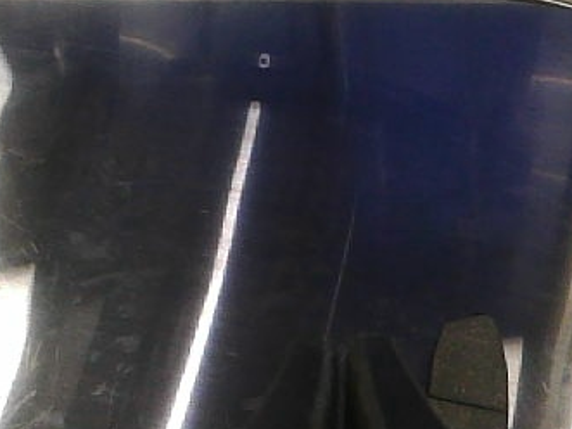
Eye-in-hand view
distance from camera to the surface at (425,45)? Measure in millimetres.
About 574 millimetres.
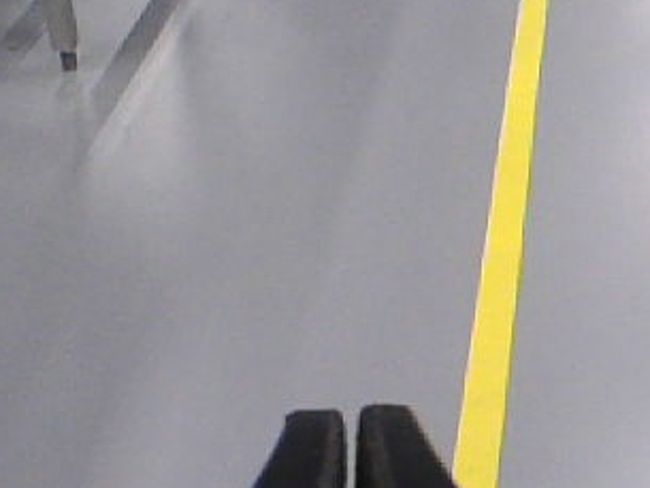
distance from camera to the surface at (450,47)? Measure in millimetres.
About 2014 millimetres.
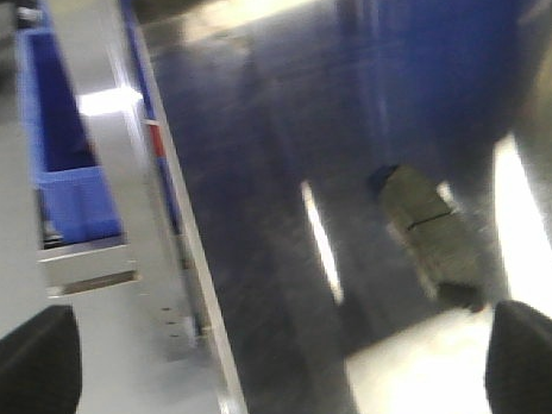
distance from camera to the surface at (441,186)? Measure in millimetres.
About 407 millimetres.
